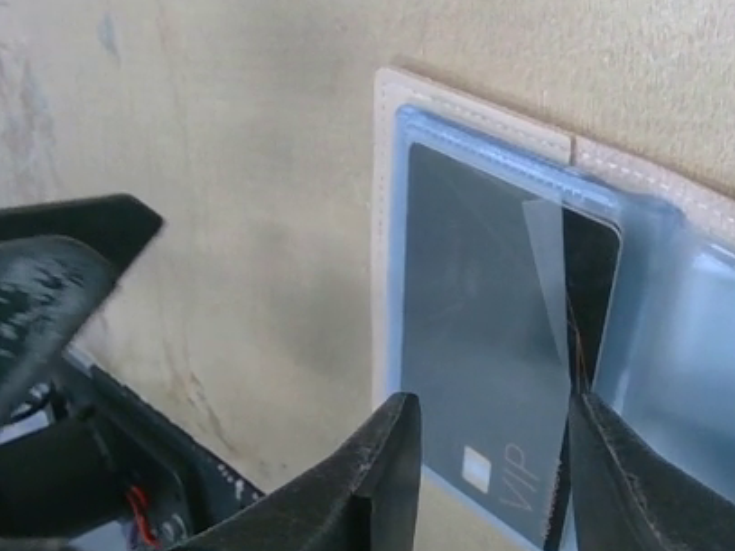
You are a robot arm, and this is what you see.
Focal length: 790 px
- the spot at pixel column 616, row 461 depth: 9.9 cm
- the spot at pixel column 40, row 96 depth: 40.4 cm
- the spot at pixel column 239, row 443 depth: 34.0 cm
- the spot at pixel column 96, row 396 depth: 47.2 cm
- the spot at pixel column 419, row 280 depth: 18.3 cm
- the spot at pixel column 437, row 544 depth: 23.5 cm
